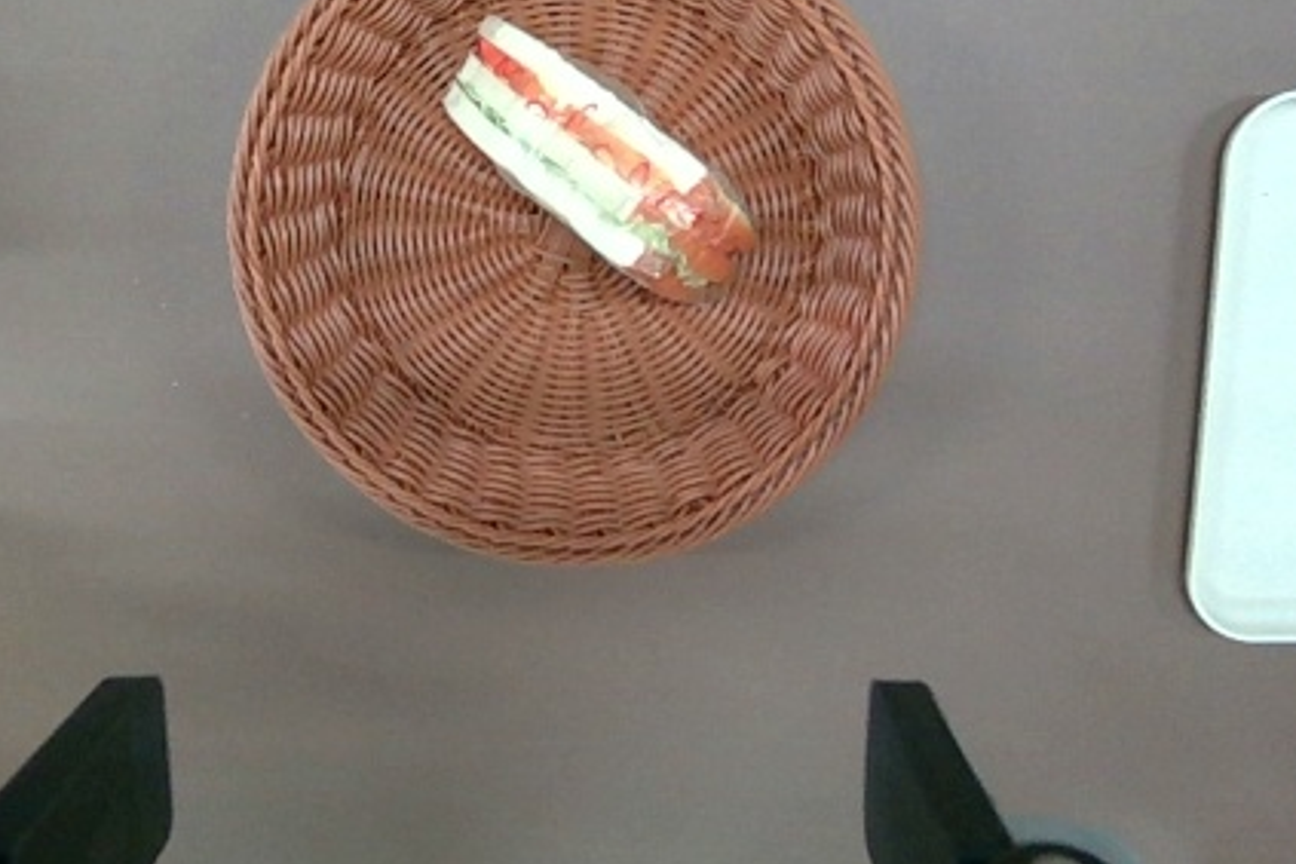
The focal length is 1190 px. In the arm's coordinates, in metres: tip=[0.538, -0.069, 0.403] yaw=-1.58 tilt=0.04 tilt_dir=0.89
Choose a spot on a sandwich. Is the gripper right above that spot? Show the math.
Sandwich: at (589, 157)
Where the gripper would land: (608, 308)
Offset right in the picture ~ -0.004 m
Offset up in the picture ~ 0.070 m
Picture right, in the arm's axes = (cos(yaw), sin(yaw)) = (cos(-1.58), sin(-1.58)) = (-0.009, -1.000)
Picture up, in the arm's axes = (-sin(yaw), cos(yaw)) = (1.000, -0.009)
Move = offset right * picture right + offset up * picture up = -0.004 * (-0.009, -1.000) + 0.070 * (1.000, -0.009) = (0.070, 0.003) m
Goal = tip + move = (0.538, -0.069) + (0.070, 0.003) = (0.608, -0.066) m
Distance to move = sqrt(0.070**2 + 0.003**2) = 0.070 m
Lined up (within 0.02 m)? 0.070 >= 0.02, so no
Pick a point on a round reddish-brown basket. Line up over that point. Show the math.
Round reddish-brown basket: at (335, 366)
Where the gripper would land: (608, 308)
Offset right in the picture ~ -0.123 m
Offset up in the picture ~ -0.023 m
Picture right, in the arm's axes = (cos(yaw), sin(yaw)) = (cos(-1.58), sin(-1.58)) = (-0.009, -1.000)
Picture up, in the arm's axes = (-sin(yaw), cos(yaw)) = (1.000, -0.009)
Move = offset right * picture right + offset up * picture up = -0.123 * (-0.009, -1.000) + (-0.023) * (1.000, -0.009) = (-0.022, 0.123) m
Goal = tip + move = (0.538, -0.069) + (-0.022, 0.123) = (0.516, 0.054) m
Distance to move = sqrt((-0.022)**2 + 0.123**2) = 0.125 m
Already lined up (within 0.02 m)? 0.125 >= 0.02, so no
